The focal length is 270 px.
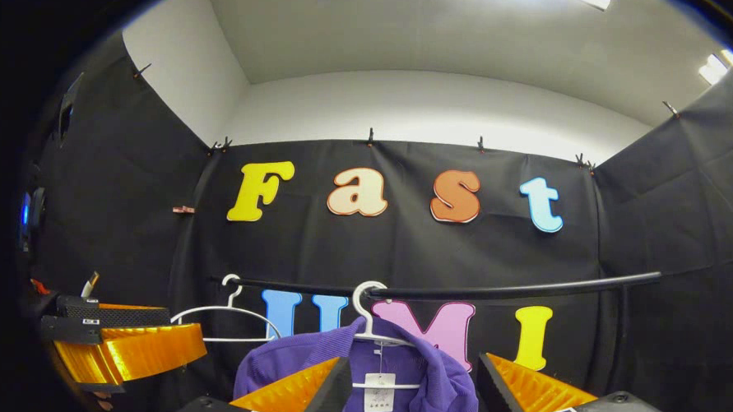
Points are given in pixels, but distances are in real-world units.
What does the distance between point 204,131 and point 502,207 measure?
2051 mm

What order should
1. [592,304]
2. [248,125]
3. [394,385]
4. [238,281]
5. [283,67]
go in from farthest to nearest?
[283,67] > [248,125] > [592,304] > [238,281] > [394,385]

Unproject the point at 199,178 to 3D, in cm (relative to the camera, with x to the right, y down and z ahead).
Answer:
(-82.8, -17.9, 109.6)

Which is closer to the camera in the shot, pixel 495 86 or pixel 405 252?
pixel 405 252

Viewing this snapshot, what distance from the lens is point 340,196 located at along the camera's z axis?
39.03 inches

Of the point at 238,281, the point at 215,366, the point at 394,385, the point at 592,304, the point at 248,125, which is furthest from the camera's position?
the point at 248,125

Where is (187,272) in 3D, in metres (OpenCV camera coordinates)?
(-0.751, 0.267, 0.861)

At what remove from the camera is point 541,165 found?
1.002 m

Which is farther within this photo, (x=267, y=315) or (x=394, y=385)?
(x=267, y=315)

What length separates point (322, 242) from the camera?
0.897 meters

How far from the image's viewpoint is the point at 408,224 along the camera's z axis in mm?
902

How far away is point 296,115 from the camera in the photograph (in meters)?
1.818

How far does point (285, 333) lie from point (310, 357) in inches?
21.23

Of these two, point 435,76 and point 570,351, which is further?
point 435,76

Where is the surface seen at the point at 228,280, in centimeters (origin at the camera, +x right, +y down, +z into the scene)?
(-33.2, 18.0, 53.2)

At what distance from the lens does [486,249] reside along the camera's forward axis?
32.42 inches

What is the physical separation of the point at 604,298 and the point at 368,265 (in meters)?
0.913

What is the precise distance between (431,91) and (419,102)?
0.659 feet

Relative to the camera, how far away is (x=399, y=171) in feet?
3.388

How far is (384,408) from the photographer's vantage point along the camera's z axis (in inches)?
11.16

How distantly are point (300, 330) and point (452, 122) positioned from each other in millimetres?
1617

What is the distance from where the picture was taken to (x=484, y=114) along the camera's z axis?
1669mm

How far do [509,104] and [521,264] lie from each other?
1.614m
